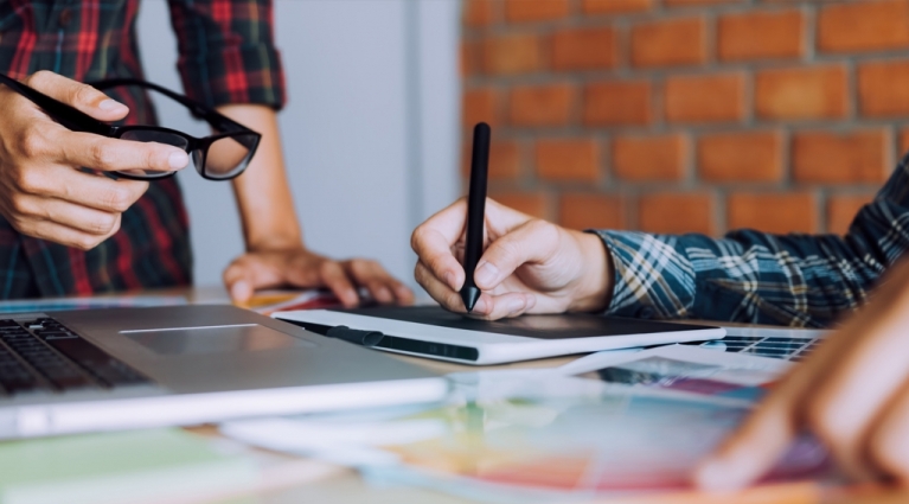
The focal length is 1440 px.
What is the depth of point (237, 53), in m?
1.633
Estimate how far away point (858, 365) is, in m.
0.736
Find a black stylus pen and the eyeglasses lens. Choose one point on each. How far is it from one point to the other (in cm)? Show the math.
Black stylus pen: at (475, 212), depth ≈ 116.7 cm
Eyeglasses lens: at (152, 139), depth ≈ 114.2 cm
Offset in the image plane ≈ 26.4 cm
Depth offset = 116.7 - 114.2 = 2.5 cm
Total distance = sqrt(offset in the image plane^2 + depth offset^2) = sqrt(26.4^2 + 2.5^2) = 26.5 cm
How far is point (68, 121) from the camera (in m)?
1.120
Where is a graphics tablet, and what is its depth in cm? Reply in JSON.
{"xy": [490, 335], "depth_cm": 102.1}
